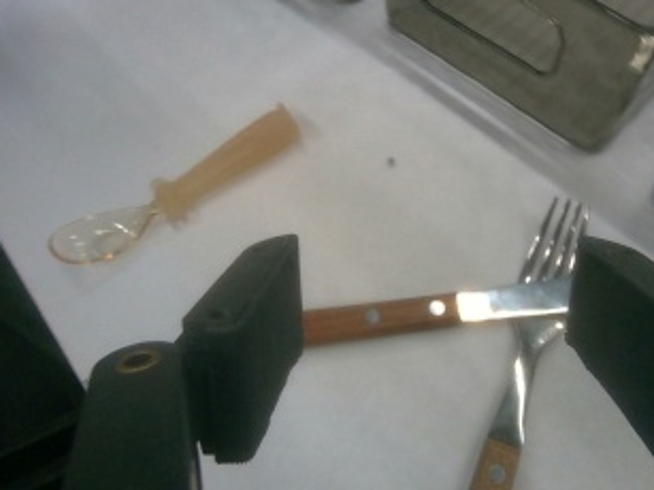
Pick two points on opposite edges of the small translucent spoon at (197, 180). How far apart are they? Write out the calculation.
Actual span ≈ 13.6 cm
Edges: (57, 259), (297, 125)
Span in the image = √((297 − 57)² + (259 − 125)²) = 275 px
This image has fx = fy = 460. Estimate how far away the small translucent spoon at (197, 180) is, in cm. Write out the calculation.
Depth = focal length × actual span / span in the image = 460 × 13.6 / 275 = 22.7 cm
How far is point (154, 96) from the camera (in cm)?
27.0
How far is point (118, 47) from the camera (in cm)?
29.1
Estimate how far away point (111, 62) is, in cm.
28.5
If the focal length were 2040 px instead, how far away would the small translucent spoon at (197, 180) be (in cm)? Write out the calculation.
Depth = focal length × actual span / span in the image = 2040 × 13.6 / 275 = 100.9 cm
